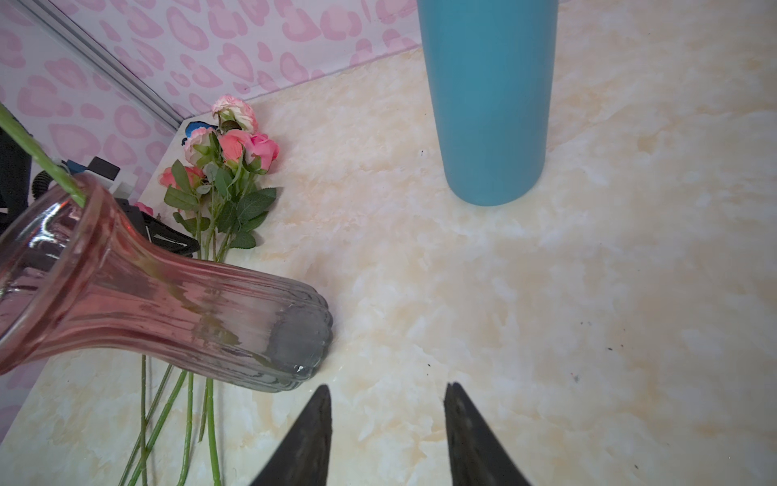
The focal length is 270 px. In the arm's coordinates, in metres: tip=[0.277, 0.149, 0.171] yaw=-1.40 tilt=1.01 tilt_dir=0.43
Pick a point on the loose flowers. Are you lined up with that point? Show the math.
Loose flowers: at (219, 189)
Where the gripper would land, going straight down: (457, 400)
Error right in the picture ≈ -0.319 m
Error up in the picture ≈ 0.270 m
Picture right, in the arm's axes = (cos(yaw), sin(yaw)) = (cos(-1.40), sin(-1.40)) = (0.170, -0.985)
Picture up, in the arm's axes = (-sin(yaw), cos(yaw)) = (0.985, 0.170)
Move = error right * picture right + error up * picture up = -0.319 * (0.170, -0.985) + 0.270 * (0.985, 0.170) = (0.212, 0.360) m
Goal = tip + move = (0.277, 0.149) + (0.212, 0.360) = (0.489, 0.509) m
Distance to move = sqrt(0.212^2 + 0.360^2) = 0.418 m
Lined up (within 0.02 m)? 0.418 >= 0.02, so no
